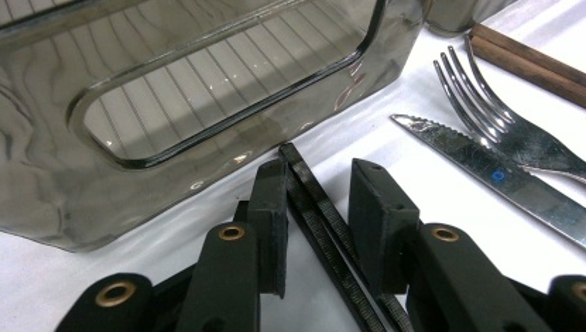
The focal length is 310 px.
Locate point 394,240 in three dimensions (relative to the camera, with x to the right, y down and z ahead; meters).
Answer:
(0.024, 0.018, 0.072)

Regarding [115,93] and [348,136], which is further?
[348,136]

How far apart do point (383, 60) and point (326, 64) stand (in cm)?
3.1

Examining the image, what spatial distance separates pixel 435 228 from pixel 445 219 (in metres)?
0.047

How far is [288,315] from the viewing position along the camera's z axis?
9.7 cm

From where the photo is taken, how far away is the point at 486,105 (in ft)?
0.428

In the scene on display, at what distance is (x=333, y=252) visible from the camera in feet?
0.324

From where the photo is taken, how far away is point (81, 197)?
7.9 cm

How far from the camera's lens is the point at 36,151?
61mm

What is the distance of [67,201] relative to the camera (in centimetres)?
7.7

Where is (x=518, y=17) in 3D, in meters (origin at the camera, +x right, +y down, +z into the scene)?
(0.118, -0.078, 0.159)

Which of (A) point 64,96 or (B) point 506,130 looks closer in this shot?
(A) point 64,96

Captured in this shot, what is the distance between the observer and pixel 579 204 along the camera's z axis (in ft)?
0.358

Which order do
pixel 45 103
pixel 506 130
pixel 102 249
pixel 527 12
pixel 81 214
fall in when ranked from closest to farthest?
pixel 45 103, pixel 81 214, pixel 102 249, pixel 506 130, pixel 527 12

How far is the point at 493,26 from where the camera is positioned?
0.511 feet

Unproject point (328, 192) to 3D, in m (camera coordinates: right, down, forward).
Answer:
(0.012, 0.009, 0.103)

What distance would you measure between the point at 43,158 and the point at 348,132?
0.099 meters

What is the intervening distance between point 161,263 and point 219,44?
7.5cm

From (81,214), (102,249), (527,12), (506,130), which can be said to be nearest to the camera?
(81,214)

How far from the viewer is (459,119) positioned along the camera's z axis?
13.1 cm

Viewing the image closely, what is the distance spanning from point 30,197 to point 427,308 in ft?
0.293

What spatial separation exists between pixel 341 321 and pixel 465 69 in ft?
0.402

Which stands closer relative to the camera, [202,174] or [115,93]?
[115,93]
